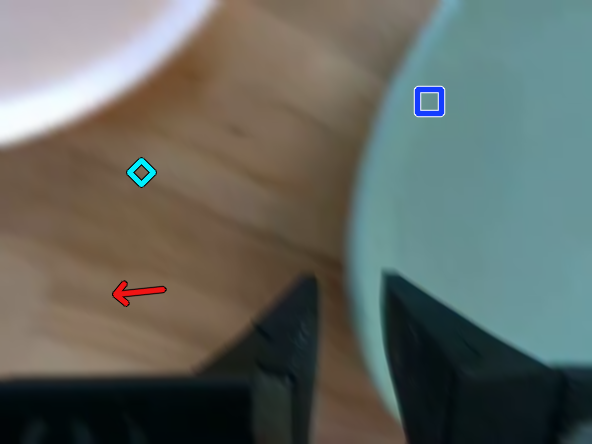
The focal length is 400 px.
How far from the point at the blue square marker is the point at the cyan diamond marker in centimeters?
about 9.4 cm
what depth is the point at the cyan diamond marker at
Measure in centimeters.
about 12.2 cm
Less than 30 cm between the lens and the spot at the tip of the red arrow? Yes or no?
yes
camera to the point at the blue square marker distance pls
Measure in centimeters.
about 12.9 cm
